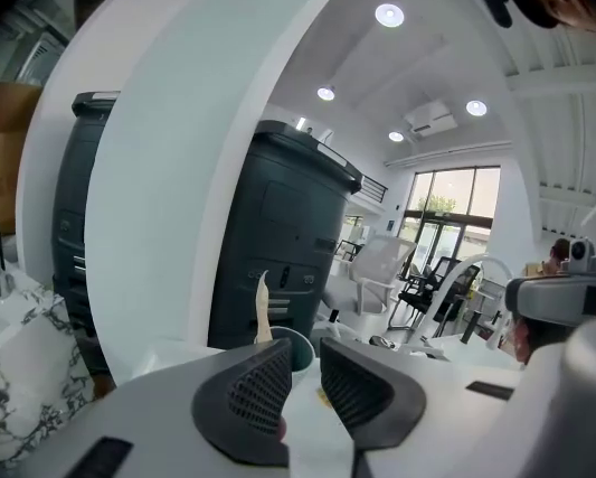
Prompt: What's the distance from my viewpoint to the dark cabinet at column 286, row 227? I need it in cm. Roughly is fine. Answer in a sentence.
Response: The dark cabinet at column 286, row 227 appears at a camera distance of 56 cm.

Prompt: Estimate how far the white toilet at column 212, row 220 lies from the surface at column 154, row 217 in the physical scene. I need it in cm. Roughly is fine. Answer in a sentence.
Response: This photo doesn't show any white toilet.

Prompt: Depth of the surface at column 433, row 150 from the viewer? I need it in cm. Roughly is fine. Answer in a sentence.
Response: The surface at column 433, row 150 has a depth from the camera of 401 cm.

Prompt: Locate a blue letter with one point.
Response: I'd need a view that shows the blue letter, and this one doesn't.

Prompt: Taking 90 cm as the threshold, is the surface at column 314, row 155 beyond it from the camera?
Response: No.

